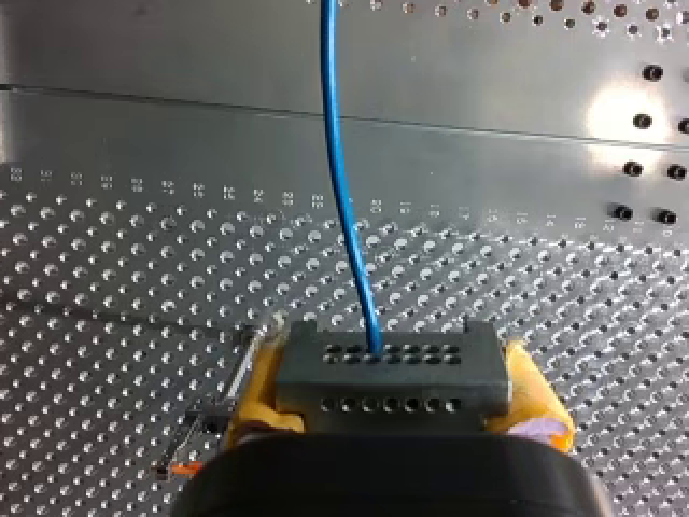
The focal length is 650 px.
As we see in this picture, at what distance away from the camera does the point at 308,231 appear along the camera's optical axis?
0.447 metres

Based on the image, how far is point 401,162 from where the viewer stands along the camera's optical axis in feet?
1.412

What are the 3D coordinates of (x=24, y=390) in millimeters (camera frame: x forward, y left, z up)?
(492, 235, -98)

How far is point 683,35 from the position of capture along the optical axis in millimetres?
399

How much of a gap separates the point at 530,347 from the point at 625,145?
154mm

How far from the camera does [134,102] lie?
429 mm

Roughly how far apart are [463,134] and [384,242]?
8.9 centimetres

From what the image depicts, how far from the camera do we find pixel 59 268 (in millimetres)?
463

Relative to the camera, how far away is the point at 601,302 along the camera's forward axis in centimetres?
45.1

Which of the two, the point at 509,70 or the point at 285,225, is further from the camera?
the point at 285,225

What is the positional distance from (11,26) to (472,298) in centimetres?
34.4

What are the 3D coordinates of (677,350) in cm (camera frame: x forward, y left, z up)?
(45.8, -24.2, -6.6)

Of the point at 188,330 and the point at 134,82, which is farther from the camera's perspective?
the point at 188,330

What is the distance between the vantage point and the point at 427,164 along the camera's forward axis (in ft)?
1.410

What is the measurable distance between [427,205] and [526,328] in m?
0.116

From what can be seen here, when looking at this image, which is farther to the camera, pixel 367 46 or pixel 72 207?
pixel 72 207

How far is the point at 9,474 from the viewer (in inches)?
20.21
